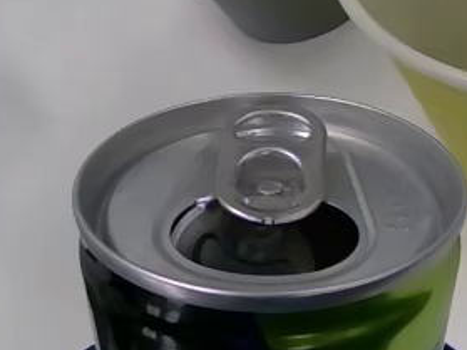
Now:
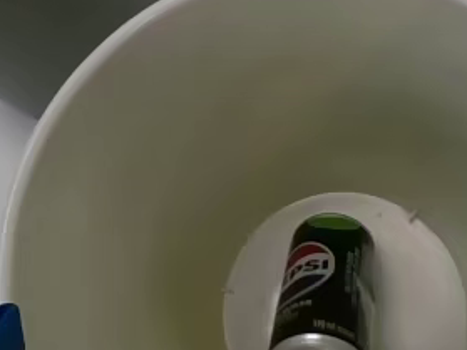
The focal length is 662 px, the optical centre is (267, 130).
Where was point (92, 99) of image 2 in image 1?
out of view
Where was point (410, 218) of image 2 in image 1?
out of view
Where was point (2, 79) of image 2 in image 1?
out of view
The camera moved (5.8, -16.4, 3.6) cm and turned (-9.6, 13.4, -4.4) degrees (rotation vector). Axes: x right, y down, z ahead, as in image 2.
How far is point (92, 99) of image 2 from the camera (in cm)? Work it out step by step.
In image 1: out of view, so can't triangulate
Estimated depth ≈ 25.7 cm
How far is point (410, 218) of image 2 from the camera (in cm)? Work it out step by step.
In image 1: out of view, so can't triangulate
Estimated depth ≈ 42.2 cm
